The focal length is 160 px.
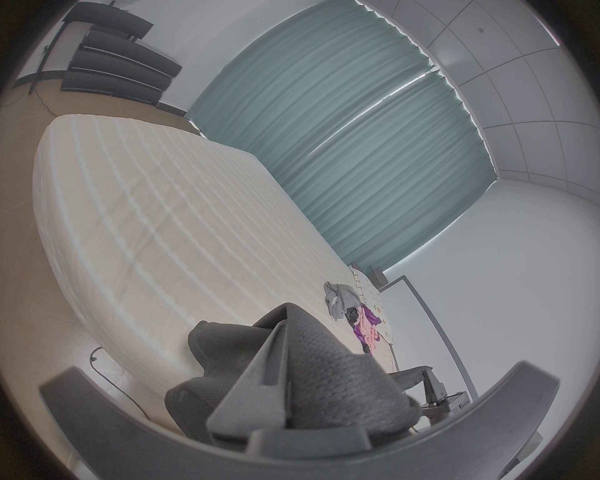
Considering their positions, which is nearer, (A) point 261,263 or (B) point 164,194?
(B) point 164,194

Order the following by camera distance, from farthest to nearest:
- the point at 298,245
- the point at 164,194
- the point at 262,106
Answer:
1. the point at 262,106
2. the point at 298,245
3. the point at 164,194

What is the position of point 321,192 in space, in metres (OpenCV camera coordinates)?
(0.239, -0.524, 1.750)

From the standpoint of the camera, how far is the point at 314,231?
1439 millimetres

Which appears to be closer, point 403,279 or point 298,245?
point 298,245

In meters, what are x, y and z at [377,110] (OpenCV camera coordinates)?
(0.833, -1.374, 1.328)

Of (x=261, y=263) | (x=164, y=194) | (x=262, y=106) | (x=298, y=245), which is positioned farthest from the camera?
(x=262, y=106)

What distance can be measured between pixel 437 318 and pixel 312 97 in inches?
94.21

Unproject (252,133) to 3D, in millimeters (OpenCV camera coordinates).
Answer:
(-541, -1209, 1607)

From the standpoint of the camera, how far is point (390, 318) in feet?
4.32

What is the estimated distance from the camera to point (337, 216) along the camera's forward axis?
5.968 feet

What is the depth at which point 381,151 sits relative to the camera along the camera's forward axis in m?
1.49

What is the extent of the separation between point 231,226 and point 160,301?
331mm

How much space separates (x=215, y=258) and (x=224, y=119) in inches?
79.97

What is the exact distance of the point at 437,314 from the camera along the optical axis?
99.6cm

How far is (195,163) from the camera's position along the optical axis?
1.742ft

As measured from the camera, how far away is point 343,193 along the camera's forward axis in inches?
67.61

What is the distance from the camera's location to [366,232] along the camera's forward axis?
6.027 feet

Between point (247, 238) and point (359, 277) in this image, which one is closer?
point (247, 238)

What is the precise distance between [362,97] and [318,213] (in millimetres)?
1398

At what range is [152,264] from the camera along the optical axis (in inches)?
9.31

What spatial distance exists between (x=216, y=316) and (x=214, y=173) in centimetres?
57.6

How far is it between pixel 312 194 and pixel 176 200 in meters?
1.54
